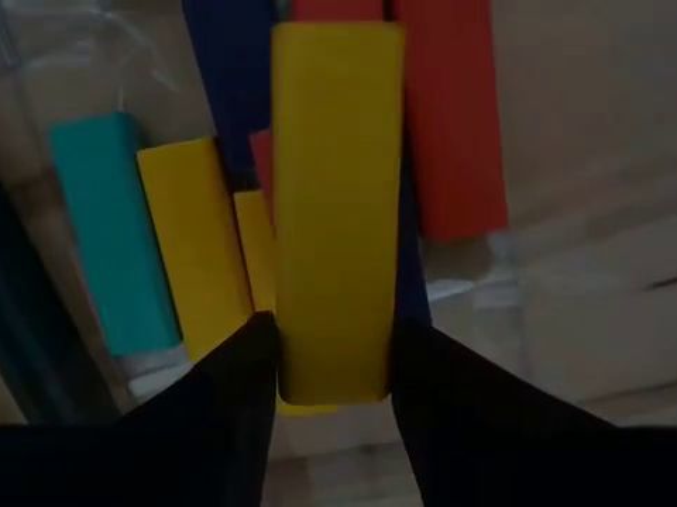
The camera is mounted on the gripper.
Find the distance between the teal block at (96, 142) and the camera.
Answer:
roughly 13.3 cm
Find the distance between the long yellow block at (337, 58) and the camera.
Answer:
roughly 8.2 cm
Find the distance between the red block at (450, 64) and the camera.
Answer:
roughly 12.2 cm
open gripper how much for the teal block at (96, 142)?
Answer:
roughly 2.4 cm
